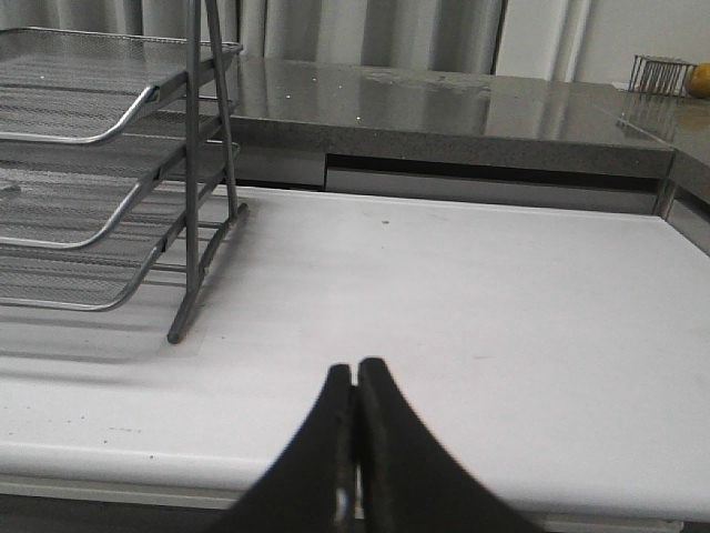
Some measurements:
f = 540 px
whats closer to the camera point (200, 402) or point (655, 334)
point (200, 402)
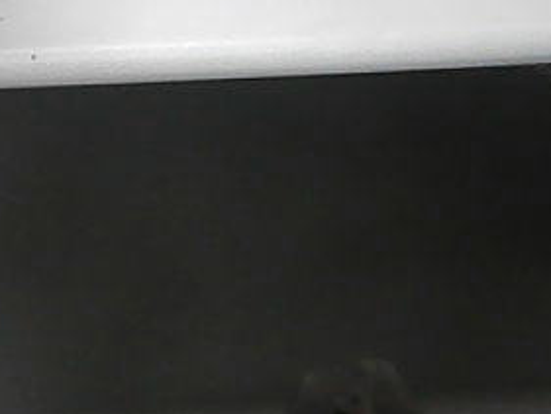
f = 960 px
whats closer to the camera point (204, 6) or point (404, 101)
point (204, 6)
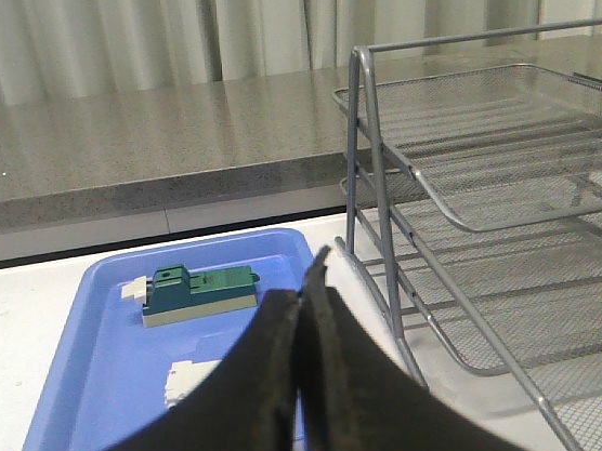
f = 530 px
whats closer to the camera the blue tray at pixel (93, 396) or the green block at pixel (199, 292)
the blue tray
